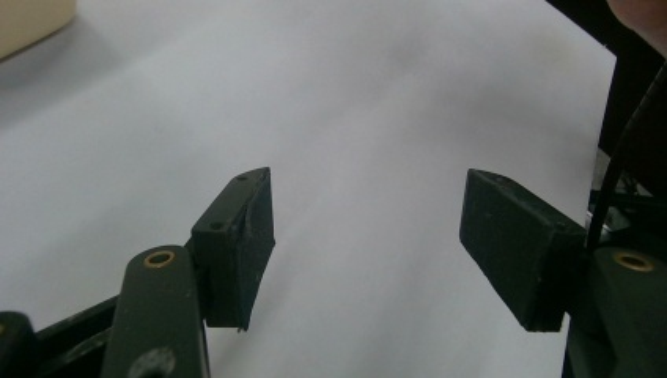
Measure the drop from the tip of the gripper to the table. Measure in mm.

The tips are 67 mm up.

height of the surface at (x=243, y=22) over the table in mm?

It's 0 mm up.

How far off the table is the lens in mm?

The camera is at 159 mm.

